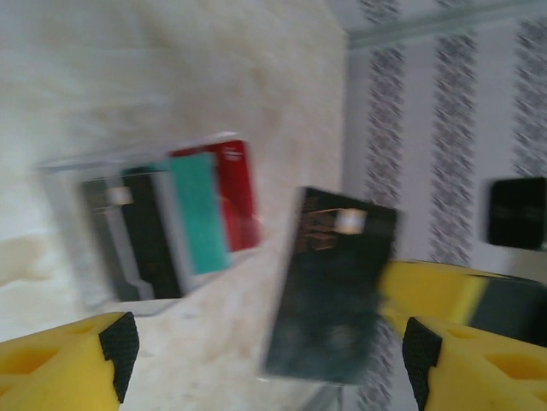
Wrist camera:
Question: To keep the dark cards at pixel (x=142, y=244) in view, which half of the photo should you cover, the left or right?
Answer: right

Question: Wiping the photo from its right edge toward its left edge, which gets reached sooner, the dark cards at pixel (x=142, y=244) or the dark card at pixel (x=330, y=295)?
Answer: the dark card

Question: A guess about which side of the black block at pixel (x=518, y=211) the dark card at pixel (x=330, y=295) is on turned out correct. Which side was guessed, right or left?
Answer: left

